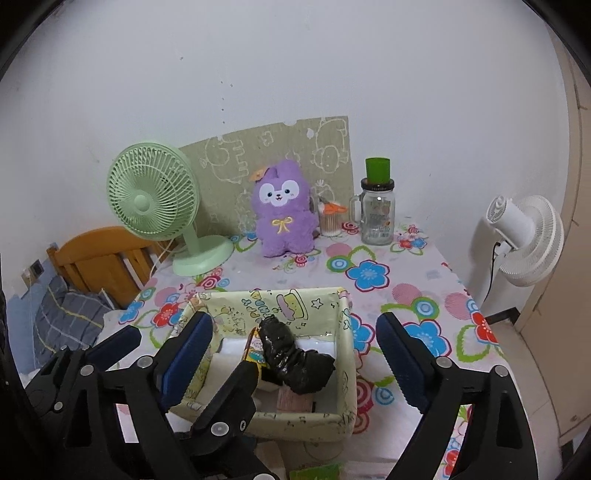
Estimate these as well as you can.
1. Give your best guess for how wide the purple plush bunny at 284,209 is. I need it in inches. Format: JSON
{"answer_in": 5.0}
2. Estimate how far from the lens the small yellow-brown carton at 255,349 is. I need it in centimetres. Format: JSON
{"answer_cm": 24.6}
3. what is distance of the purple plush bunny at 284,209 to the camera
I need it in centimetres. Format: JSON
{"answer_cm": 47.9}
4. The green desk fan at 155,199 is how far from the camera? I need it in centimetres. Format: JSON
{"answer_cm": 35.6}
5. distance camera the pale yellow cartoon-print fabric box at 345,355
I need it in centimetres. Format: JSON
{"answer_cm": 17.9}
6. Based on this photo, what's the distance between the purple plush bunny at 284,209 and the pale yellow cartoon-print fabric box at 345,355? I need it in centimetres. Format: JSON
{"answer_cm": 35.6}
